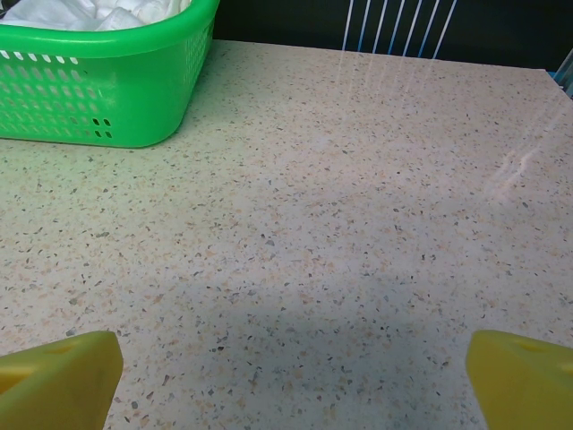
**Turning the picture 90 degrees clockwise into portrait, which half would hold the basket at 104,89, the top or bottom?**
Top

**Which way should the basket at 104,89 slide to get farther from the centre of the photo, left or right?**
Left

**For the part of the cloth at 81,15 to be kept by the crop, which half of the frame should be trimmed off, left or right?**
Right

